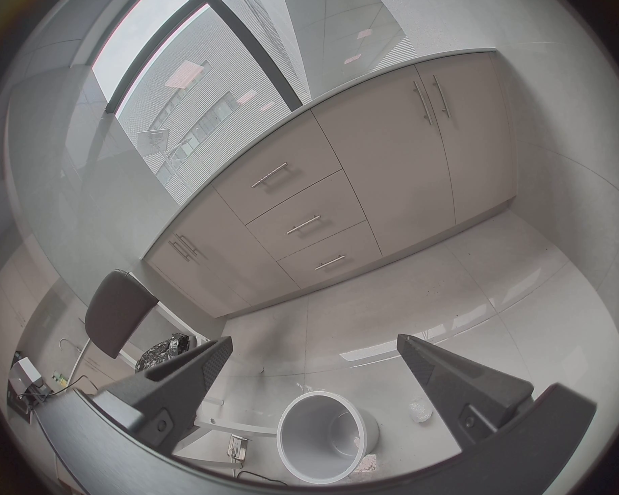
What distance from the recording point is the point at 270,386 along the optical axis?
0.679 m

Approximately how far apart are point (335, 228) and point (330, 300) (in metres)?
0.417

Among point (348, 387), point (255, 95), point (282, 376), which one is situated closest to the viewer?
point (348, 387)

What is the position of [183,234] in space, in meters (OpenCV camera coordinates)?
(-0.615, -0.067, 0.740)

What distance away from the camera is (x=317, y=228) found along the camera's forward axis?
70.0cm

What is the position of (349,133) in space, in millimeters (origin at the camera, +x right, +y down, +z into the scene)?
(125, -361, 487)

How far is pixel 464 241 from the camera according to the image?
2.228 feet

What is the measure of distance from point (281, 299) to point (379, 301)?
0.608 m

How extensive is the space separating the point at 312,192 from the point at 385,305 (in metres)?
0.564

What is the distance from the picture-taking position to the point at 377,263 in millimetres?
859

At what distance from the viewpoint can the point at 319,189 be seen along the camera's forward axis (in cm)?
60.6

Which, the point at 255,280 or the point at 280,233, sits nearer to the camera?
the point at 280,233

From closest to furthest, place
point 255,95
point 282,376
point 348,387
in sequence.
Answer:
1. point 348,387
2. point 282,376
3. point 255,95

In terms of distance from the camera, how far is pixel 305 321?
886mm

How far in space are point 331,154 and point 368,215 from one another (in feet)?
0.886

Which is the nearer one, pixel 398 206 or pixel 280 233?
pixel 398 206

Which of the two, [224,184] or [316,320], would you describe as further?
[316,320]

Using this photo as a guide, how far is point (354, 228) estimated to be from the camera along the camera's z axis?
0.690 metres

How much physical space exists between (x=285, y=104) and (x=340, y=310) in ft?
3.831

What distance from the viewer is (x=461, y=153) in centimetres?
46.7

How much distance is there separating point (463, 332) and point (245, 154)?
38.36 inches

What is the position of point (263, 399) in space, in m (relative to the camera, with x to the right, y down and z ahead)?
(-0.218, 0.705, 0.635)

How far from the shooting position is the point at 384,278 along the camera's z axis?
819mm
